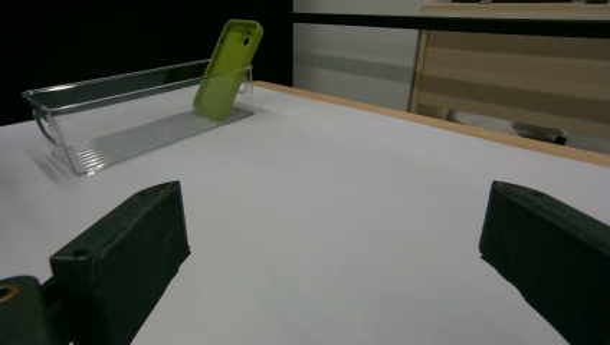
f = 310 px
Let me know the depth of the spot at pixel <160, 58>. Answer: 1167 mm
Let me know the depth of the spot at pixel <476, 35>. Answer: 1245 mm
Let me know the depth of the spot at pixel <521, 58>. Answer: 1181 mm
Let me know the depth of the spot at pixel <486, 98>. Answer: 1318 mm
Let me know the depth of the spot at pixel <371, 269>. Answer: 211 mm
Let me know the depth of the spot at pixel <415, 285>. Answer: 200 mm
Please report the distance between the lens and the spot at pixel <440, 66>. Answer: 1381 mm
